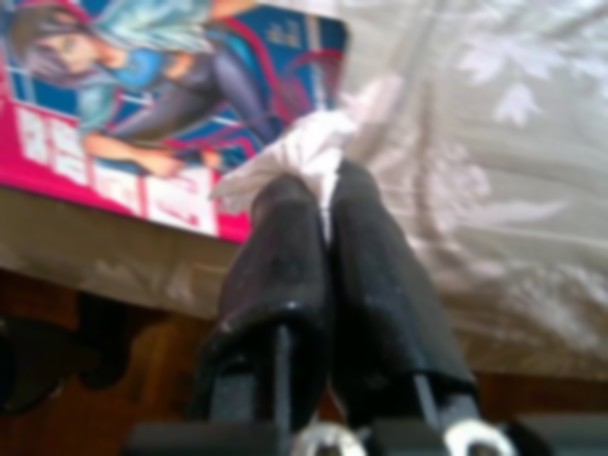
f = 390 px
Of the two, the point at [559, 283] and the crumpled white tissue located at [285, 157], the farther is the point at [559, 283].
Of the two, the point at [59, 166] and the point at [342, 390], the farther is the point at [59, 166].
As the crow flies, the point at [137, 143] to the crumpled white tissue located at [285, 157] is 182 mm.
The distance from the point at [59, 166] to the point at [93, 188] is 25 mm.
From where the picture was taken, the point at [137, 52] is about 234 mm away.
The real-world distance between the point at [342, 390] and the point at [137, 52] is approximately 241 mm.
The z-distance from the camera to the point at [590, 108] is 266 mm.
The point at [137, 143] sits 237 mm from the camera.
